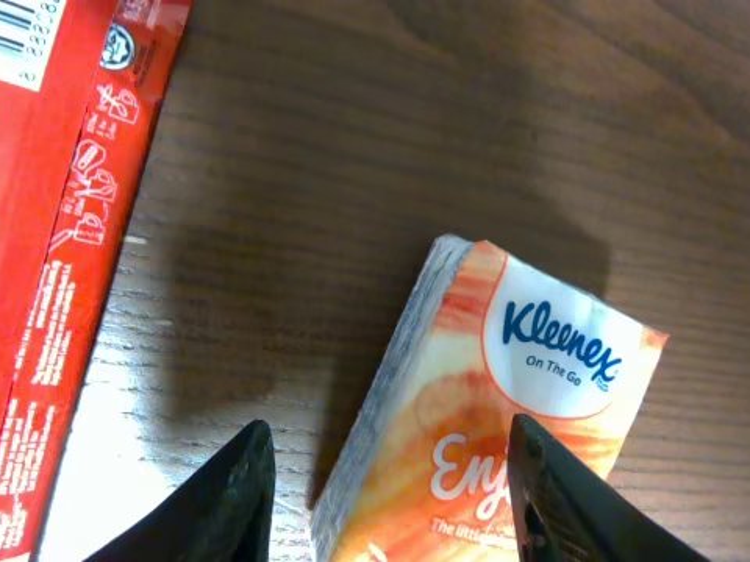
Estimate the straight-line distance from the gripper tips to the orange-and-white Kleenex tissue pack. (Unit: millimeters) Use a full sentence.

The orange-and-white Kleenex tissue pack is located 33 mm from the end effector's fingertips.

